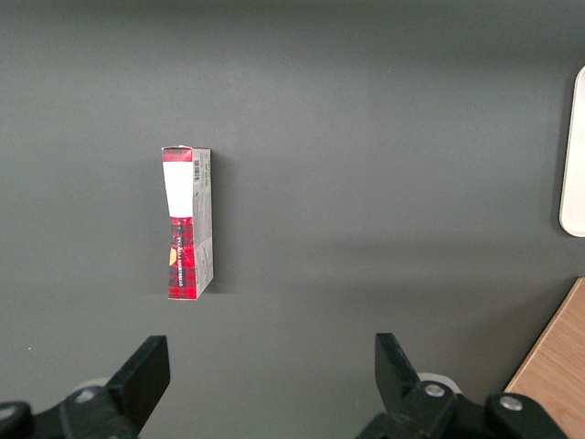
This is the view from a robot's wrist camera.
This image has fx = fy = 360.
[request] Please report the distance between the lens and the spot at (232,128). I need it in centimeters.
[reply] 52.1 centimeters.
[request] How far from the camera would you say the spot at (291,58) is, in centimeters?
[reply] 50.2 centimeters.
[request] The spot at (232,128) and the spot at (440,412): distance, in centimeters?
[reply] 49.0 centimeters.
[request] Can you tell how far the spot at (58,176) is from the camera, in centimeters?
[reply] 53.4 centimeters.
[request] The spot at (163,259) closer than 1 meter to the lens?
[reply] Yes.
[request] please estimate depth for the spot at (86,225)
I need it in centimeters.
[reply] 54.9 centimeters.
